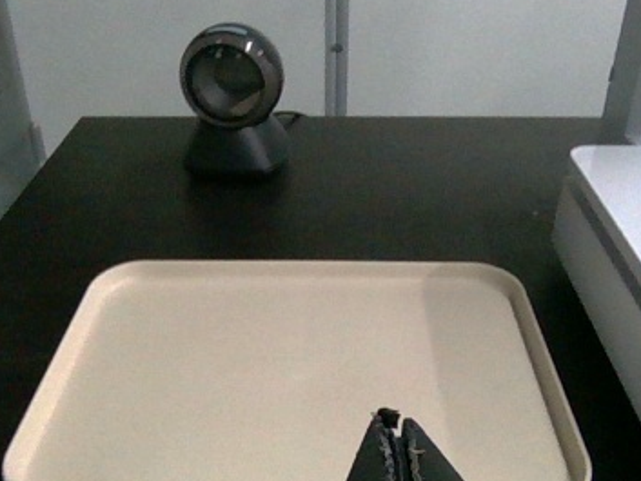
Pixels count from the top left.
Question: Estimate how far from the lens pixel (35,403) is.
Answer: 405 mm

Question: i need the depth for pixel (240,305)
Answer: 506 mm

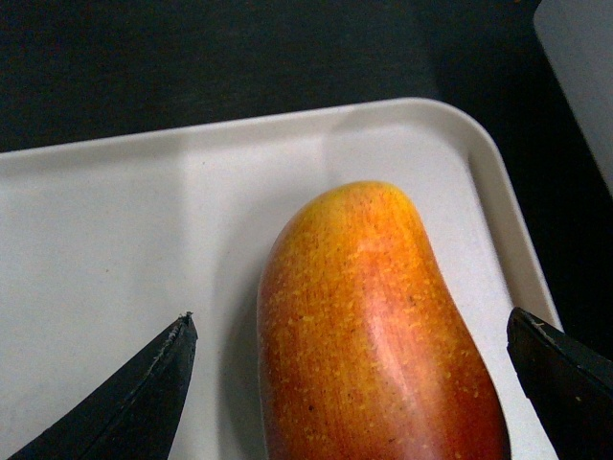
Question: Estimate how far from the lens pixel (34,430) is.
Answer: 126 mm

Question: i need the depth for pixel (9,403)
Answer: 135 mm

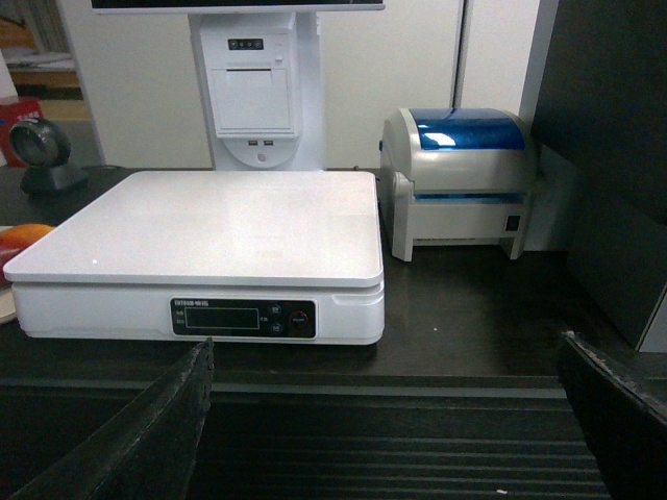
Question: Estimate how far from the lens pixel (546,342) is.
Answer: 423 mm

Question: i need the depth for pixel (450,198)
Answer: 517 mm

